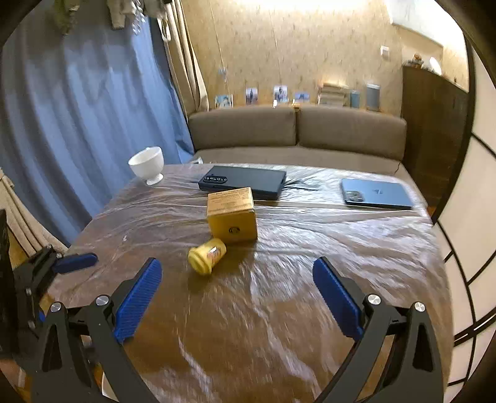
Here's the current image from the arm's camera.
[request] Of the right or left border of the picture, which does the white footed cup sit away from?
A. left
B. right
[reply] B
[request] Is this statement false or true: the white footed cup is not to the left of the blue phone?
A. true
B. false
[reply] B
